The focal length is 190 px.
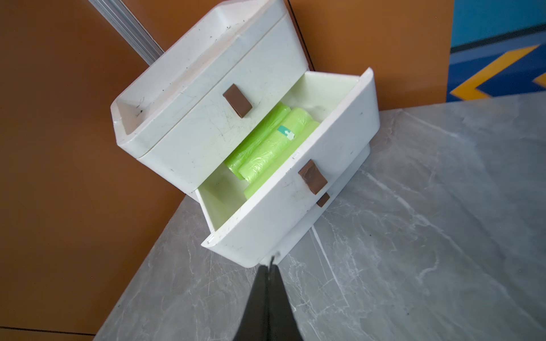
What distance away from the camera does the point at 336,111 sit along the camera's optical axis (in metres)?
0.217

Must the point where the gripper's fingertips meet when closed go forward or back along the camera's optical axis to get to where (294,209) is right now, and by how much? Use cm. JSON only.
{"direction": "forward", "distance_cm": 13.9}

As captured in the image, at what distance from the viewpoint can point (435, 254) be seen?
0.712 feet

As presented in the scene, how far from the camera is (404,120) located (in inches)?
13.26

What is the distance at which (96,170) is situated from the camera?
0.468 metres

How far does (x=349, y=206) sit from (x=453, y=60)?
10.06 inches

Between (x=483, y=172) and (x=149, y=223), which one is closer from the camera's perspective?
(x=483, y=172)

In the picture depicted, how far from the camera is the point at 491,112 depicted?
0.883ft

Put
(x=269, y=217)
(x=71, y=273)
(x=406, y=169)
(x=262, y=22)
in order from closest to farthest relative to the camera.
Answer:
(x=269, y=217), (x=262, y=22), (x=406, y=169), (x=71, y=273)

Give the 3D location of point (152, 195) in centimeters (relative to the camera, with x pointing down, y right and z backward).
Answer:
(8.1, -34.1, -57.1)

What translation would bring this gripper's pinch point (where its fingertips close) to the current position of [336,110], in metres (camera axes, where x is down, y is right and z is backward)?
(-0.111, 0.078, -0.122)

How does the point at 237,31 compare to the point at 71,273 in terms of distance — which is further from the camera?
the point at 71,273

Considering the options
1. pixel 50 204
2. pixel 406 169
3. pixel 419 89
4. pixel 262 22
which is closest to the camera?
pixel 262 22

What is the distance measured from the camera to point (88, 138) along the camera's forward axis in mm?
453

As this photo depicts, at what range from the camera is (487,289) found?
7.23 inches

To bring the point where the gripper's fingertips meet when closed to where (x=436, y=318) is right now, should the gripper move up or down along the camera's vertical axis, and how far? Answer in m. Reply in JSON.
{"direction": "down", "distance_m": 0.090}

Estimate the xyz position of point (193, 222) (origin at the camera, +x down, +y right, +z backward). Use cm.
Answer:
(13.4, -18.8, -48.9)

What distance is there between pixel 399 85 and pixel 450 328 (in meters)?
0.329

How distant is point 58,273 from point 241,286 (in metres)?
0.434

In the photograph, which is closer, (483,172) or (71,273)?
(483,172)

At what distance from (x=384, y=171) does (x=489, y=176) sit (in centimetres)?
11.0

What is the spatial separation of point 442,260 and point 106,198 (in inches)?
26.05

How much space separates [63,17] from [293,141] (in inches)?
22.46

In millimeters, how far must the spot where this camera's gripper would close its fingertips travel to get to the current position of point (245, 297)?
257

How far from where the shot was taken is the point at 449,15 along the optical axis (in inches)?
9.96

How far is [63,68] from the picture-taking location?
418 mm

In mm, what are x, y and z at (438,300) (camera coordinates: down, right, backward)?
(128, 176, -196)
